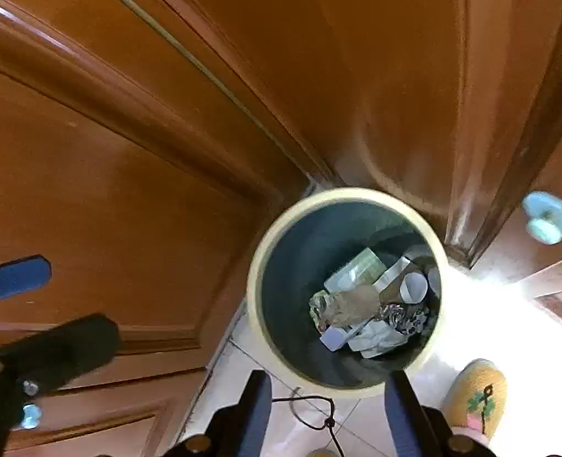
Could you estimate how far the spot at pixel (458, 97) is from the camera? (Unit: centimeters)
The spot at pixel (458, 97) lies at roughly 13.9 cm from the camera.
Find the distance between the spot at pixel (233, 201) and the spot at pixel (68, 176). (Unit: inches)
The Euclidean distance from the spot at pixel (233, 201) to the spot at pixel (68, 176) measures 10.1 in.
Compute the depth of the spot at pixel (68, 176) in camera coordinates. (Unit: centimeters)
The depth of the spot at pixel (68, 176) is 26.1 cm.
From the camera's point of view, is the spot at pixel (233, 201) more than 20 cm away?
yes
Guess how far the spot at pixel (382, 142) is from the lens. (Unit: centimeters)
Along the camera's viewing axis, the spot at pixel (382, 142) is 26.4 cm out.
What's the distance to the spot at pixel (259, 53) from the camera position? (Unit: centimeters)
Looking through the camera, the spot at pixel (259, 53) is about 23.5 cm away.
